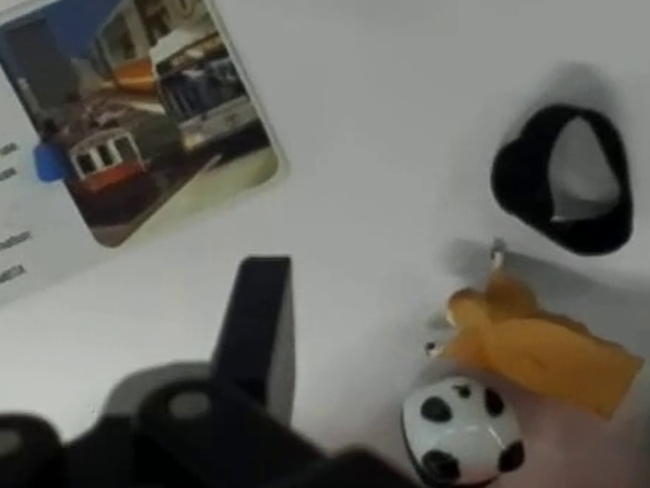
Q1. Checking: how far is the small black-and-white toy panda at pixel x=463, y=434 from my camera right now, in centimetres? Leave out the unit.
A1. 22.9

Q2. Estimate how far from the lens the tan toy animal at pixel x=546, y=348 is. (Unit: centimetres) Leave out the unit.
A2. 22.8

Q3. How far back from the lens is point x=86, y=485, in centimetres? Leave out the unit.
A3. 11.5

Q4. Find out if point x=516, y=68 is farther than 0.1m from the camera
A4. Yes

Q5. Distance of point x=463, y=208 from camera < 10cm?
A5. No

